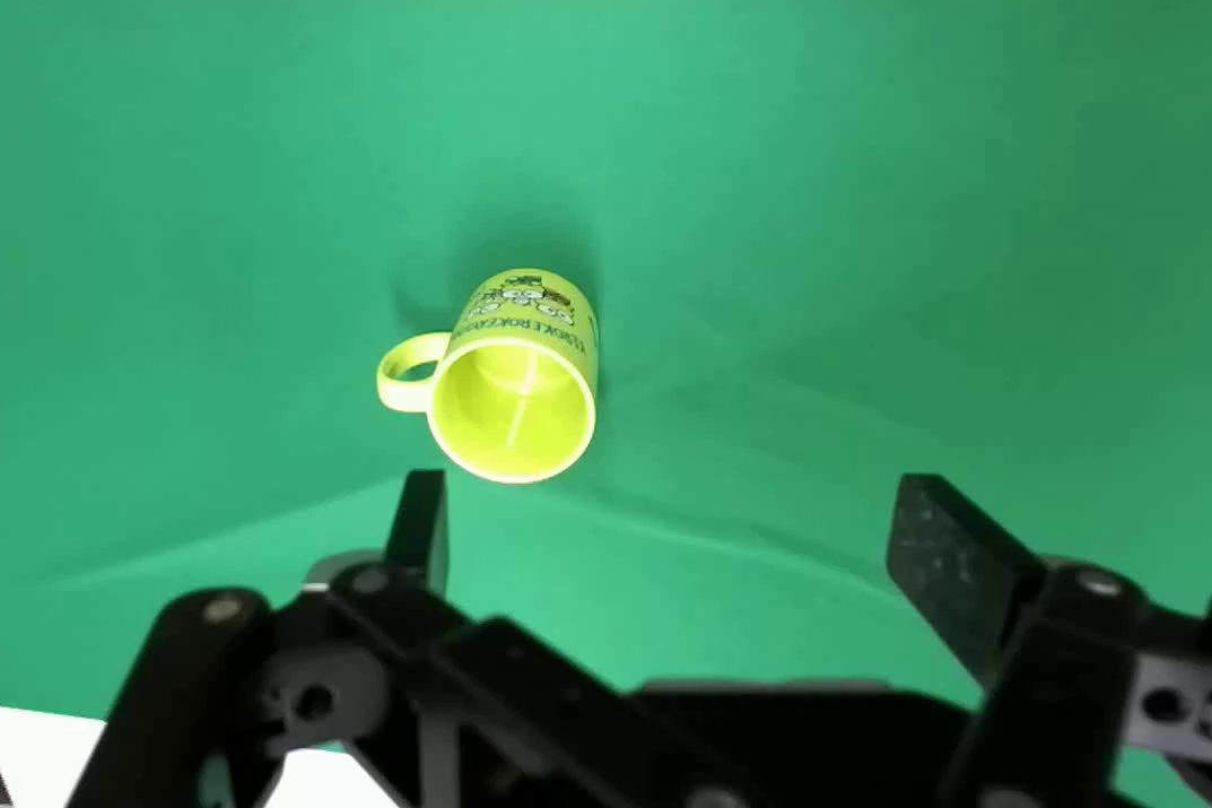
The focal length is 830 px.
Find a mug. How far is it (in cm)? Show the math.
Position in the image: (519, 402)
Edges: (435, 440), (596, 323)
Span in the image = √((596 − 435)² + (440 − 323)²) = 199 px
Actual span ≈ 11.1 cm
Depth = focal length × actual span ÷ span in the image = 830 × 11.1 ÷ 199 = 46.3 cm
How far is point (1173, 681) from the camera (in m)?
0.111
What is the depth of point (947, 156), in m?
0.424
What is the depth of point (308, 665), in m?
0.110
